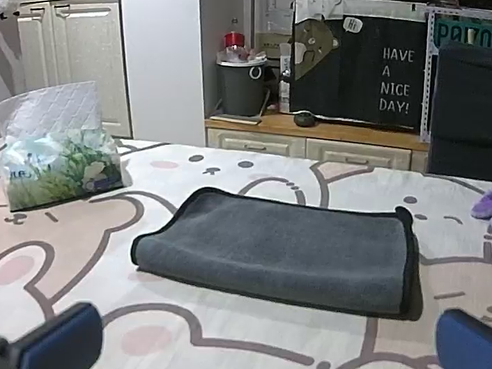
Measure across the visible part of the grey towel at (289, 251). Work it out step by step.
True span ≈ 31.0 cm
Edge pixels: (138, 236), (416, 264)
Apparent span = √((416 − 138)² + (264 − 236)²) = 279 px
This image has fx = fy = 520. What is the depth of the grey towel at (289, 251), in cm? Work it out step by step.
Depth = focal length × true span / apparent span = 520 × 31.0 / 279 = 57.8 cm
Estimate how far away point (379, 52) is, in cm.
223.1
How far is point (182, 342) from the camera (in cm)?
46.8
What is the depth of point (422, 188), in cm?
75.0
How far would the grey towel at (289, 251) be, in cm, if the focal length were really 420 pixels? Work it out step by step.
Depth = focal length × true span / apparent span = 420 × 31.0 / 279 = 46.7 cm
